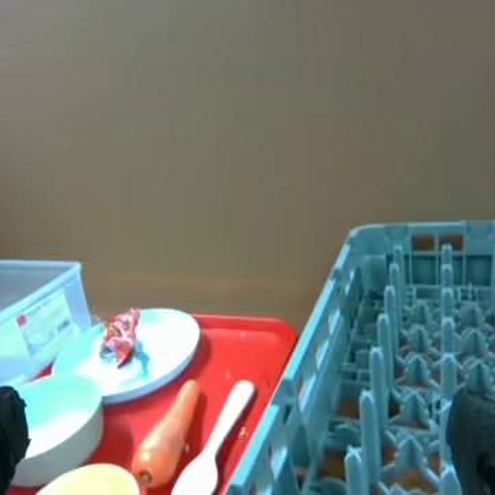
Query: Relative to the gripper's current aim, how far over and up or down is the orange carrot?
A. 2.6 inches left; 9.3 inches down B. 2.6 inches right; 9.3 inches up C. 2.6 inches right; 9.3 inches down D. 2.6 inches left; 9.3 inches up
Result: A.
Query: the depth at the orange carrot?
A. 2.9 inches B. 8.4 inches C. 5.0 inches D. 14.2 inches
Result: D.
